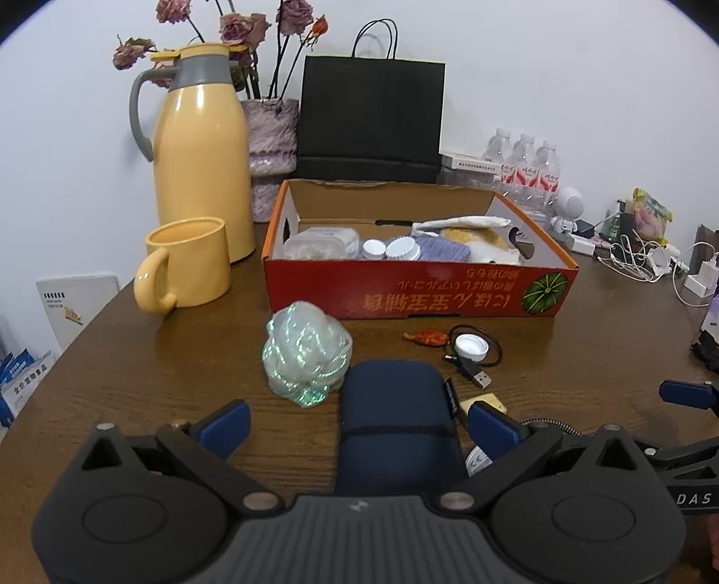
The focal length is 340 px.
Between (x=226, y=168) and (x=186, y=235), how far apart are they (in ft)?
0.326

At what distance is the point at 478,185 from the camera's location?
553 millimetres

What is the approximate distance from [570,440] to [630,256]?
792 mm

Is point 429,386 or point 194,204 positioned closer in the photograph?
point 429,386

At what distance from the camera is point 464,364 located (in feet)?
0.856

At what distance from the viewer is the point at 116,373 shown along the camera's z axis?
235mm

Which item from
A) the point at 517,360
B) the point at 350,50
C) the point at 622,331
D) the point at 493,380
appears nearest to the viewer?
the point at 493,380

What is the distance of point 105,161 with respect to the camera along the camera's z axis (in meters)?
0.582

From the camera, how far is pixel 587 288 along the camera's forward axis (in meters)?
0.441

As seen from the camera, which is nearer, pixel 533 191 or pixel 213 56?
pixel 213 56

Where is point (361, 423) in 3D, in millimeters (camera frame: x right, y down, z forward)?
(1, 56, 184)

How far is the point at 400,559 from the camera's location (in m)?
0.044

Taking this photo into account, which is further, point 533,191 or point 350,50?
point 533,191

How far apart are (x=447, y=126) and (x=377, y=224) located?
335mm

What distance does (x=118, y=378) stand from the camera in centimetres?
23.1

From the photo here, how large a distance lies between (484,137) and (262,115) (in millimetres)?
464

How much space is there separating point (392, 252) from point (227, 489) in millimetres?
341

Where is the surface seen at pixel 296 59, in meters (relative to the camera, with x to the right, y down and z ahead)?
(-0.128, -0.530, 0.503)

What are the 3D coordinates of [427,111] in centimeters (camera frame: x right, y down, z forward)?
(11.7, -37.2, 49.1)

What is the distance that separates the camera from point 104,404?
0.671 feet

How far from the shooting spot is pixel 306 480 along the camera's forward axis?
178mm

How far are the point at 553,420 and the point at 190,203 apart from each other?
449mm

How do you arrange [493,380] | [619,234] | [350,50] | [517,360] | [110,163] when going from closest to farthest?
[493,380]
[517,360]
[350,50]
[110,163]
[619,234]
